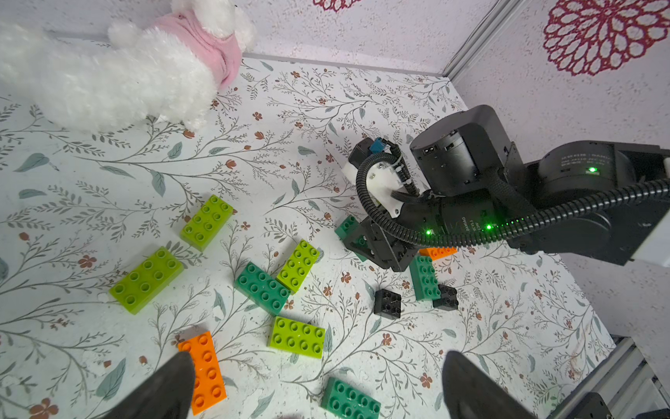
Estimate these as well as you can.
Of the pair the surface at x=514, y=300 and the surface at x=381, y=216, the one farther out is the surface at x=514, y=300.
Of the pair the surface at x=363, y=394 and the surface at x=487, y=99, the one farther out is the surface at x=487, y=99.
Of the pair the surface at x=573, y=102 and the surface at x=354, y=371, the one farther out is the surface at x=573, y=102.
The z-distance from the camera to the surface at x=577, y=414 is 43.7 centimeters.
The distance separating the surface at x=363, y=394 and the surface at x=381, y=216 is roughly 20.1 centimeters.
